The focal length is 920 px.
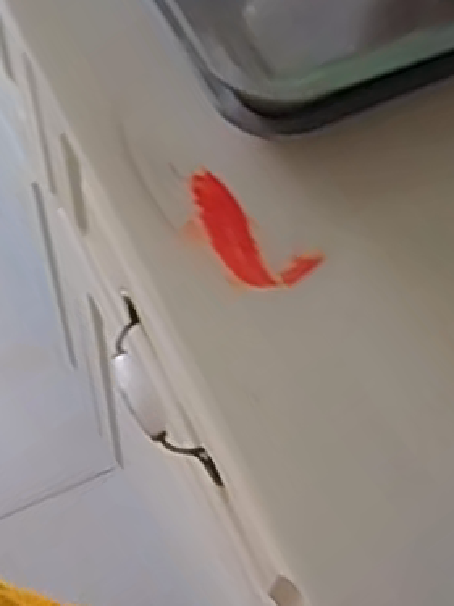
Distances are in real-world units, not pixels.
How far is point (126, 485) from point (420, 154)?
84.3cm

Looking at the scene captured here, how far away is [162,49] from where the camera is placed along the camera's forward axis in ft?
1.722

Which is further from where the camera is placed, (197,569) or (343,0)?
(197,569)

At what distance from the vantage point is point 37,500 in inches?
52.20

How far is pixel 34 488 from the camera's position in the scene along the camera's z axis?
4.366ft

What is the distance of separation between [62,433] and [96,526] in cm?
14.2

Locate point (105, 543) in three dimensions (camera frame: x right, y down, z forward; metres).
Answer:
(-0.173, 0.344, 1.308)

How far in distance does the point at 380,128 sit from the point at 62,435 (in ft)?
2.846

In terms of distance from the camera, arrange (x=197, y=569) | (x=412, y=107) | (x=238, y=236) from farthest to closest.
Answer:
(x=197, y=569) → (x=412, y=107) → (x=238, y=236)

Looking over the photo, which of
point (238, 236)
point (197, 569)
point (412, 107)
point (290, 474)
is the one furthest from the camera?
point (197, 569)

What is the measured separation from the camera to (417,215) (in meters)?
0.623

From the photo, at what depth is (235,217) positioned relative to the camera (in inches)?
19.07

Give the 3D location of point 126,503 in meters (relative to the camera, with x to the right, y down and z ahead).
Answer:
(-0.144, 0.288, 1.316)

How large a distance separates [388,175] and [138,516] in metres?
0.826

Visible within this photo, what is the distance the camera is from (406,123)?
1.969 ft

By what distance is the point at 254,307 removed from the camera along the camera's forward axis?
639mm

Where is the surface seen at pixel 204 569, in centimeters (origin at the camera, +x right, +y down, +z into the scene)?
(-3.2, 36.8, 127.6)

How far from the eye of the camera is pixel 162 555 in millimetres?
1292

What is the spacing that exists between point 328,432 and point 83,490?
29.37 inches

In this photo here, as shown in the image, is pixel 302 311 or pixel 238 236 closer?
pixel 238 236

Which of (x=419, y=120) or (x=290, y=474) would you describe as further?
(x=290, y=474)

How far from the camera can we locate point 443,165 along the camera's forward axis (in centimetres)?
60.9

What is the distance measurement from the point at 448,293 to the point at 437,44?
21.8 cm
